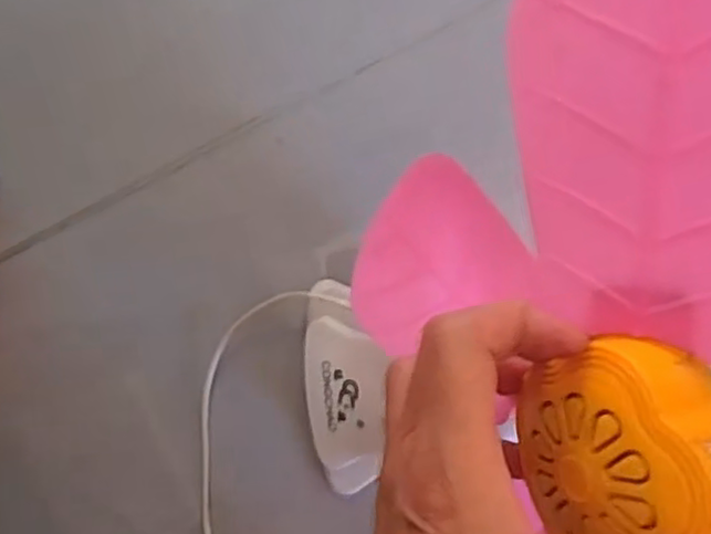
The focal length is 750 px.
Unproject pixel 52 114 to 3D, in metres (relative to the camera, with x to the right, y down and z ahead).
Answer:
(-0.164, -0.083, 0.393)

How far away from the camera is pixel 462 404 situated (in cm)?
19.5

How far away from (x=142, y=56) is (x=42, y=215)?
103 millimetres

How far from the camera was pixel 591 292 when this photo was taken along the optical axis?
0.219 metres

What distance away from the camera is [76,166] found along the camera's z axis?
0.399m

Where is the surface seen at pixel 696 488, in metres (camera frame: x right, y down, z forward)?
(0.082, 0.054, 0.190)

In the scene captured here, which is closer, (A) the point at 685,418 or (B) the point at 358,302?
(A) the point at 685,418

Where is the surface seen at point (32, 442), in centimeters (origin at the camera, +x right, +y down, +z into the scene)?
(-19.6, 10.7, 42.6)

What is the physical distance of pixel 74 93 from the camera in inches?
15.50

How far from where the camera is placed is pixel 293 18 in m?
0.402

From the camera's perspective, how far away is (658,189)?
205 mm

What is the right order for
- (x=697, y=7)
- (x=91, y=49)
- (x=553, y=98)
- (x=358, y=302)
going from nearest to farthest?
(x=697, y=7) < (x=553, y=98) < (x=358, y=302) < (x=91, y=49)

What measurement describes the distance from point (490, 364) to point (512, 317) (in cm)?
1.5

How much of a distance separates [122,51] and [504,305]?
283 mm

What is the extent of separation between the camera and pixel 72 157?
39.8cm

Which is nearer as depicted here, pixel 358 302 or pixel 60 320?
pixel 358 302

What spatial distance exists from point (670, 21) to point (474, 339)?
8.9 cm

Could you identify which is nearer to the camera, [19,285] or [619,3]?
[619,3]

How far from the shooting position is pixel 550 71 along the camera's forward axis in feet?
0.700

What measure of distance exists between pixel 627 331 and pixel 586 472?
0.041 m

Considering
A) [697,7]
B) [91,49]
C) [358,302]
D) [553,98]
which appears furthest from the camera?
[91,49]

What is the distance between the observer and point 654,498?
0.200 meters

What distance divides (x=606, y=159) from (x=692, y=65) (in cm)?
2.9
